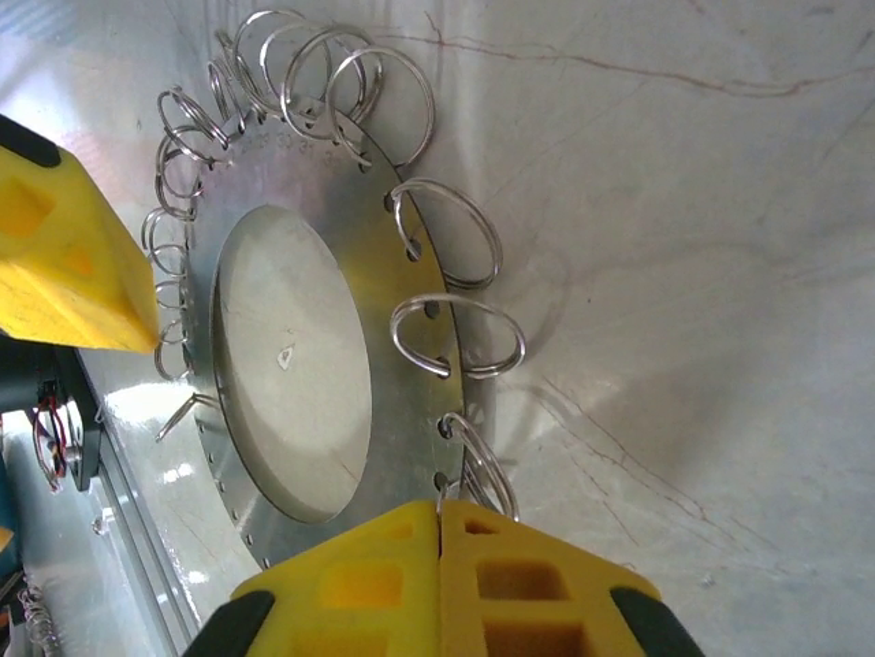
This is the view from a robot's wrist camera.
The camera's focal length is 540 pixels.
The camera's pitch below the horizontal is 45 deg.
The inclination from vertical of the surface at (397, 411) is 87 deg.
